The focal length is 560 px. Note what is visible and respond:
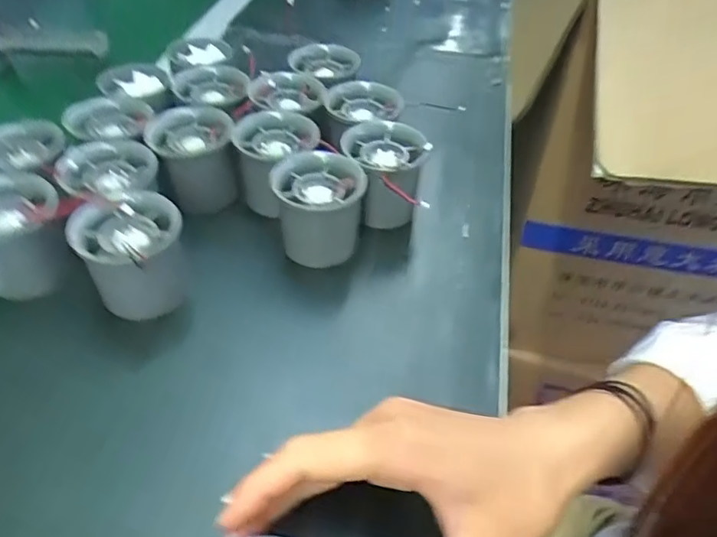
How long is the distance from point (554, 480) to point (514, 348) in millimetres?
502

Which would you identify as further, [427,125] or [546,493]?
[427,125]

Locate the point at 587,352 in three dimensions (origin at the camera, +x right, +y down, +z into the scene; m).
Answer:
(0.279, 0.102, 0.684)

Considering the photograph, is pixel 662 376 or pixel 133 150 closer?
pixel 662 376

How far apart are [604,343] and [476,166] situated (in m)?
0.289

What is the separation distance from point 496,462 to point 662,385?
0.424 feet

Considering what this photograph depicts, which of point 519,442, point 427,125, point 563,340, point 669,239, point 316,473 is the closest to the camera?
point 316,473

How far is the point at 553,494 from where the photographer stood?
0.210m

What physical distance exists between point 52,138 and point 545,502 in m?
0.350

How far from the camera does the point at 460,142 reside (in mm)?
496

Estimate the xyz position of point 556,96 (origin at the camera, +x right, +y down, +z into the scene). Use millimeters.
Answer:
(148, -129, 419)

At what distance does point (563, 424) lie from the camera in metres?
0.249

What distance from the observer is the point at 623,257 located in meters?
0.562

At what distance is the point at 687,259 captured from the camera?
53.9 centimetres

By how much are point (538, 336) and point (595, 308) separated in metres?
0.082

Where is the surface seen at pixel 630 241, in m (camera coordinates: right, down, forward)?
(0.264, -0.026, 0.545)

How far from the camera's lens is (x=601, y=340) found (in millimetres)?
666

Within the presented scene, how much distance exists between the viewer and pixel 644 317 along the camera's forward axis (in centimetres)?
61.5

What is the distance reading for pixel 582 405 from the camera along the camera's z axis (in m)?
0.271

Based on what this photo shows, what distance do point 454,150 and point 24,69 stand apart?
1.395ft

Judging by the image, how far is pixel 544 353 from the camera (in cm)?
70.0

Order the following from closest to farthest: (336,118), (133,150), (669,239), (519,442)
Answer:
(519,442)
(133,150)
(336,118)
(669,239)

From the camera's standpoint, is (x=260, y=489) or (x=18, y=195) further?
(x=18, y=195)
